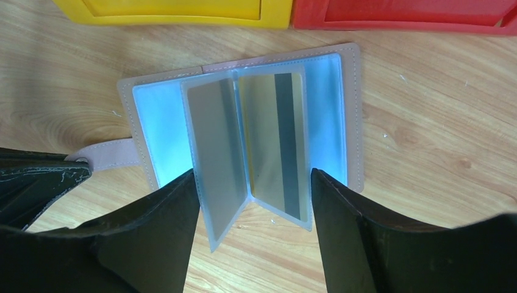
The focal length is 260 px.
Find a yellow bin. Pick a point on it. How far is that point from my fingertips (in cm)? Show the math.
Where the fingertips would meet: at (245, 176), depth ~ 14.9 cm
Yellow bin: at (266, 13), depth ~ 12.9 cm
Forward = object depth - fingertip depth = 12.9 - 14.9 = -2.0 cm
Right of the fingertips ~ 1.1 cm
Down from the fingertips ~ -8.3 cm
Distance = sqrt(forward**2 + right**2 + down**2) = sqrt((-2.0)**2 + 1.1**2 + (-8.3)**2) = 8.6 cm
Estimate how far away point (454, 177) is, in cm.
19.1
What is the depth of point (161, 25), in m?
0.168
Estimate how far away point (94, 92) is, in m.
0.184
